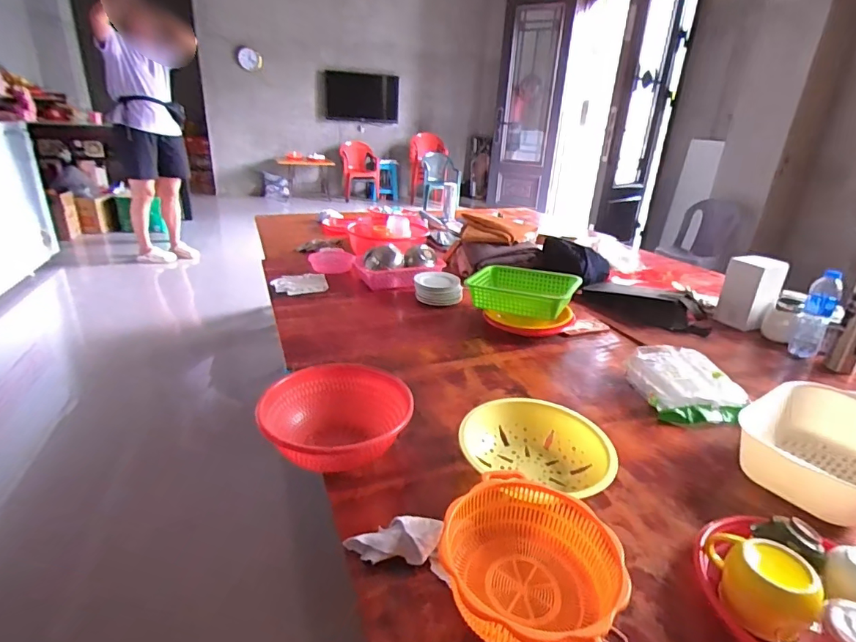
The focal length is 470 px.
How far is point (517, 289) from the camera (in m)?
1.37
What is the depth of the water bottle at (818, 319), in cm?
123.0
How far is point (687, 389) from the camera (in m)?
1.01
